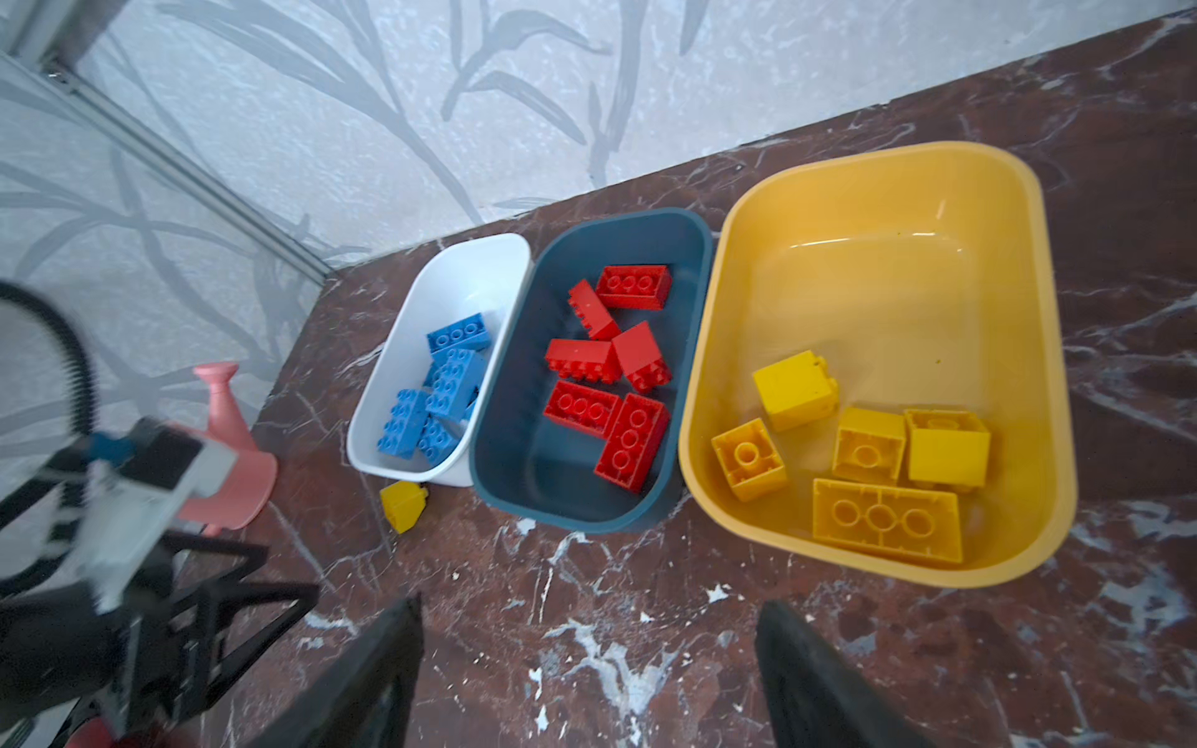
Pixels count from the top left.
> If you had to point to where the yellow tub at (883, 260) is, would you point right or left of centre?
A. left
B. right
B
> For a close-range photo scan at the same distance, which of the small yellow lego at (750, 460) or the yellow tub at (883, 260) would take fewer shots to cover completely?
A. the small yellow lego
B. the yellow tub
A
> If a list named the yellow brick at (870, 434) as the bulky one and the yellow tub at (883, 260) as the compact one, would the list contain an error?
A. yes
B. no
A
